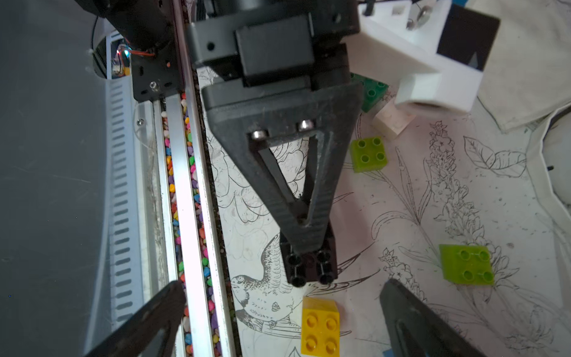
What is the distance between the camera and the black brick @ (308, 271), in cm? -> ~12.6 cm
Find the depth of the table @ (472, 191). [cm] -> ~22.9 cm
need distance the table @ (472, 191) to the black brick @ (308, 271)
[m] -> ~0.218 m
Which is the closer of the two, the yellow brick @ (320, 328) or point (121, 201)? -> The yellow brick @ (320, 328)
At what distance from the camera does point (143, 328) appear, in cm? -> ~7.1 cm
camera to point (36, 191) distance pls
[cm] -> ~27.2 cm
